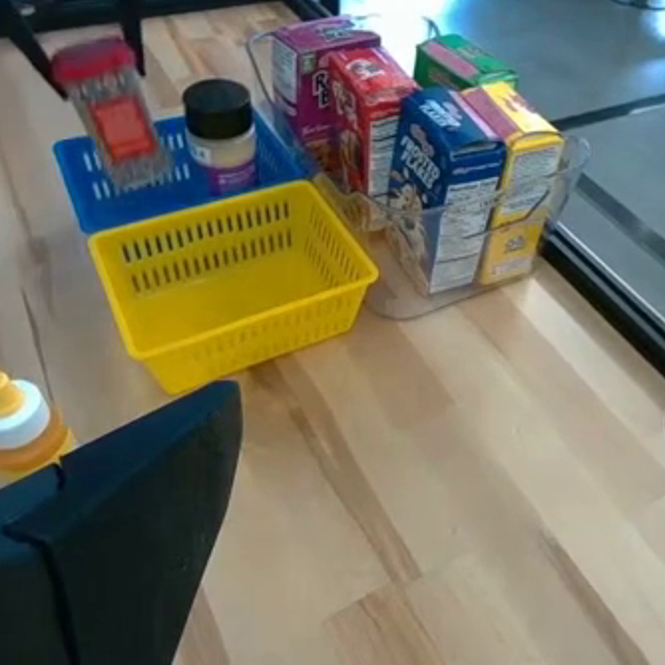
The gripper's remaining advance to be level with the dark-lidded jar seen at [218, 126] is 340 mm.
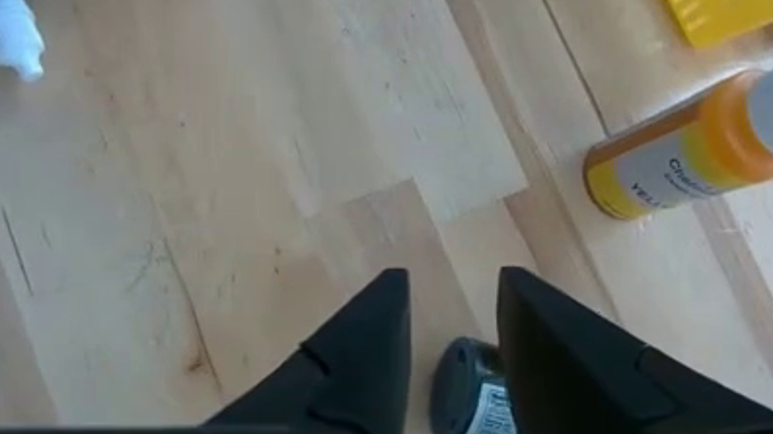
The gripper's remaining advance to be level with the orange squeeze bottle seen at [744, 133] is 83 mm.
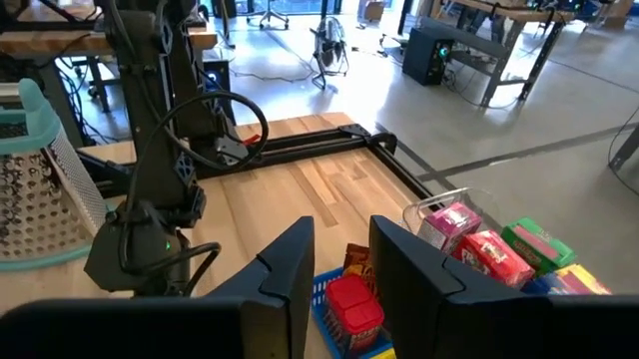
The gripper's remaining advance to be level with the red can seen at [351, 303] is 190 mm.
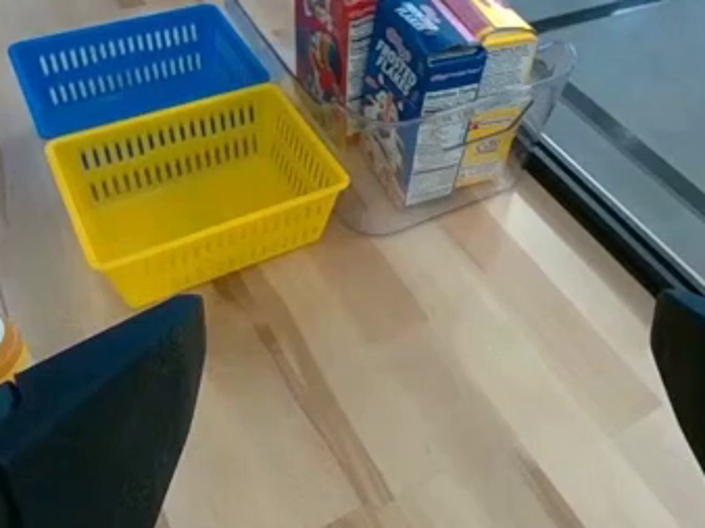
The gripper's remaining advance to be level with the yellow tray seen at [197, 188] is 345 mm.
